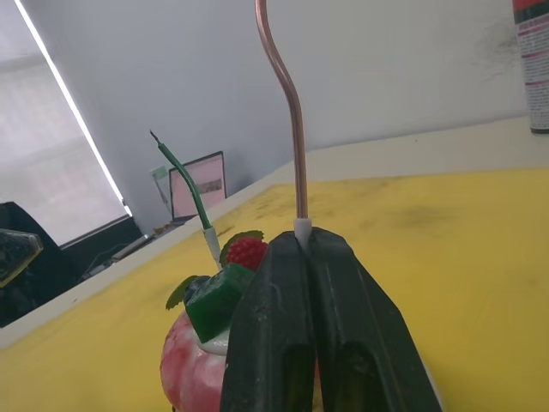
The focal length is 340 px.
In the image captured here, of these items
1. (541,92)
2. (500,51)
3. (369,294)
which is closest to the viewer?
(369,294)

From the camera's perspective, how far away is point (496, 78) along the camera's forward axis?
50.5 cm

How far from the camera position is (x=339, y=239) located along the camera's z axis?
0.286 ft

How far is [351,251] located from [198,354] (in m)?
0.055

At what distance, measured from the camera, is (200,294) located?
0.093 metres

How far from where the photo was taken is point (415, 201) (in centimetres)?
32.5

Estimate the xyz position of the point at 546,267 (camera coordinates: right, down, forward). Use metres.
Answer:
(0.152, 0.033, 0.184)

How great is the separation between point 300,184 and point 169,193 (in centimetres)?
119.7

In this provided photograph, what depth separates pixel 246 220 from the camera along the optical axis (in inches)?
18.02

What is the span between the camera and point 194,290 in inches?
4.15

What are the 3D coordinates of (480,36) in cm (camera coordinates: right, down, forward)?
(31.2, -26.1, 49.5)

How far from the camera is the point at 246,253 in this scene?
0.100m

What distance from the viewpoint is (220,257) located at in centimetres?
11.4

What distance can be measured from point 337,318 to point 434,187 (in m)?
0.319

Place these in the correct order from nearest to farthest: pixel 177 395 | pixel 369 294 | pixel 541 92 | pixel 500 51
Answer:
pixel 369 294 < pixel 177 395 < pixel 541 92 < pixel 500 51

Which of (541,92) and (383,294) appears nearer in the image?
(383,294)

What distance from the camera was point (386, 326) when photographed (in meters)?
0.063

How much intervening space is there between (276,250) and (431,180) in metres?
0.325

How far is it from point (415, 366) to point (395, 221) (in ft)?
0.843

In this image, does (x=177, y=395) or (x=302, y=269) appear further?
(x=177, y=395)

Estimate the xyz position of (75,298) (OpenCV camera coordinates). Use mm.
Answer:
(-296, 134, 488)

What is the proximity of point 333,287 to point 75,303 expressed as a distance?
509 mm
